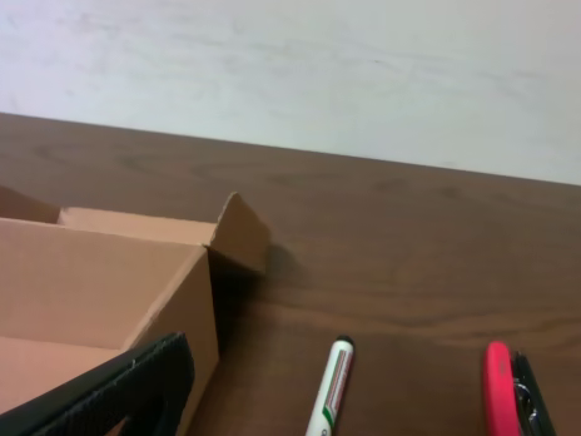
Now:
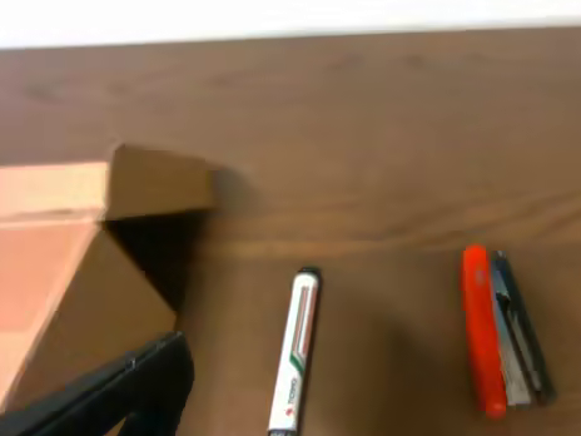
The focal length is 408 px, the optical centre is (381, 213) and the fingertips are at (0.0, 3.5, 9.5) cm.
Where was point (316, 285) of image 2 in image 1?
[351, 352]
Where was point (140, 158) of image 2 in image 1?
[240, 210]
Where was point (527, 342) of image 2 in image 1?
out of view
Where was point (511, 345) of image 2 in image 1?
out of view
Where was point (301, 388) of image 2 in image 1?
out of view
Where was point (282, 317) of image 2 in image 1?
[317, 375]
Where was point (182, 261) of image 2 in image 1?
[231, 314]
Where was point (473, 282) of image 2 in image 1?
[496, 373]
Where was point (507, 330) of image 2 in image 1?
[526, 421]
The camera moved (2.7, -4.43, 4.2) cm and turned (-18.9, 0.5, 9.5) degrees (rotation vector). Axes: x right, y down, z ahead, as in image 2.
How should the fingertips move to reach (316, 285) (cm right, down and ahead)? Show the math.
Same point in image 1: (351, 352)
Lens distortion: small
With the camera's turn undone = (351, 352) rotated by (18.9, -0.5, -9.5) degrees = (360, 216)
Shift in y = 216 - 285 = -69 px
Pixels from centre = 216 - 213 = 3 px
Depth = (focal length * move down - pixels from centre * move ahead) / shift = (408 * (-4.43) - 3 * 4.2) / (-69) = (-1807.44 - 12.6) / (-69) = -1820.04 / (-69) = 26.4 cm
Right of the camera = (x - centre x) * depth / focal length = (316 - 381) * 26.4 / 408 = -4.2 cm
Down from the camera = (y - centre y) * depth / focal length = (285 - 213) * 26.4 / 408 = 4.7 cm
Offset = (right, down, depth) - fingertips = (-4.2, 4.7, 26.4) - (0.0, 3.5, 9.5) = (-4.2, 1.2, 16.9) cm
If I closed now, would that point be between the fingertips? no
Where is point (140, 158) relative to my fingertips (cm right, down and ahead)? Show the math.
Same point in image 1: (240, 210)
Lens distortion: small
With the camera's turn undone = (240, 210) rotated by (18.9, -0.5, -9.5) degrees = (219, 96)
Shift in x = 219 - 140 = 79 px
Pixels from centre = 219 - 381 = -162 px
Depth = (focal length * move right - pixels from centre * move ahead) / shift = (408 * 2.7 - (-162) * 4.2) / 79 = (1101.6 - (-680.4)) / 79 = 1782 / 79 = 22.6 cm
Right of the camera = (x - centre x) * depth / focal length = (140 - 381) * 22.6 / 408 = -13.3 cm
Down from the camera = (y - centre y) * depth / focal length = (158 - 213) * 22.6 / 408 = -3.0 cm
Offset = (right, down, depth) - fingertips = (-13.3, -3.0, 22.6) - (0.0, 3.5, 9.5) = (-13.3, -6.5, 13.1) cm
If I closed now, would that point be between the fingertips? no
